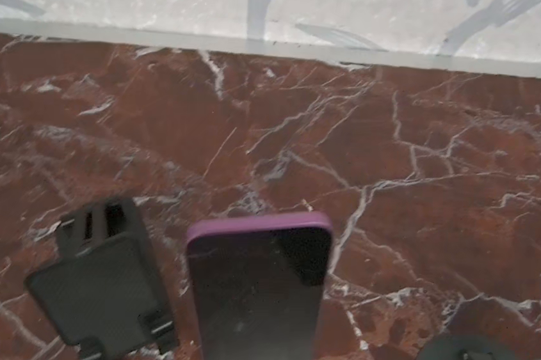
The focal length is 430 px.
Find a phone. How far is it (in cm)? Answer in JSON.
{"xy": [255, 259], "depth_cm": 20.8}
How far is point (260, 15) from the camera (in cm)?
45.6
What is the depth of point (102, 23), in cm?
49.3
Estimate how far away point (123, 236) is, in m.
0.255
